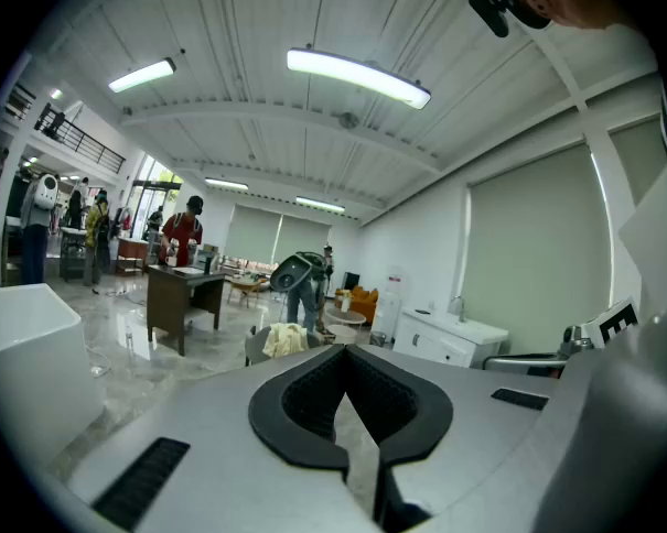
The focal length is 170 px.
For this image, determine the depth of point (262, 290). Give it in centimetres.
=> About 432.9 centimetres.
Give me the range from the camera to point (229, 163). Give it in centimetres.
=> It's roughly 296.6 centimetres from the lens.
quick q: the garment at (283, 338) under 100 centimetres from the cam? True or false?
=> True.
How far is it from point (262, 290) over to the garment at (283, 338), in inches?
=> I'd say 162.2 inches.
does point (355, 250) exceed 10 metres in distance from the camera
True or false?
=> False.
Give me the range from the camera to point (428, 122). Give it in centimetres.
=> It's about 134.2 centimetres away.
